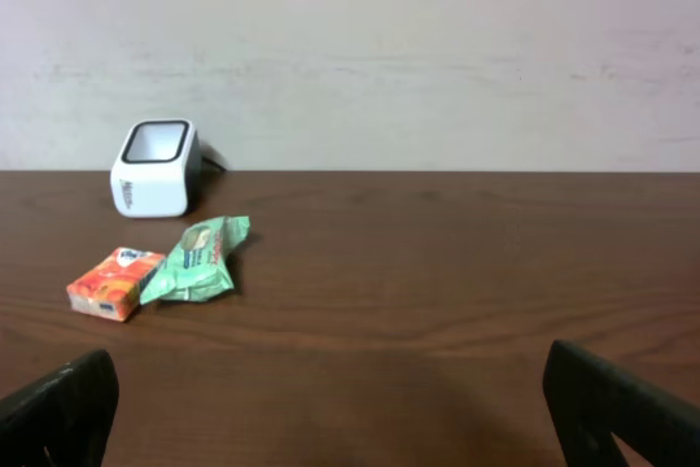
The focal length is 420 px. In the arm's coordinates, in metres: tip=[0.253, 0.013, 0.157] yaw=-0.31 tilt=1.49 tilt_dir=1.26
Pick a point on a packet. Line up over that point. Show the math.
Packet: pixel (192, 278)
Where the gripper would land: below the picture
Offset right in the picture: about -0.117 m
Offset up in the picture: about 0.224 m
Picture right, in the arm's axes = (cos(yaw), sin(yaw)) = (cos(-0.31), sin(-0.31)) = (0.952, -0.305)
Picture up, in the arm's axes = (-sin(yaw), cos(yaw)) = (0.305, 0.952)
Move = offset right * picture right + offset up * picture up = -0.117 * (0.952, -0.305) + 0.224 * (0.305, 0.952) = (-0.043, 0.249) m
Goal = tip + move = (0.253, 0.013) + (-0.043, 0.249) = (0.210, 0.262) m
Distance to move = sqrt((-0.043)^2 + 0.249^2) = 0.253 m
Lined up before moving (within 0.02 m)? 0.253 >= 0.02, so no
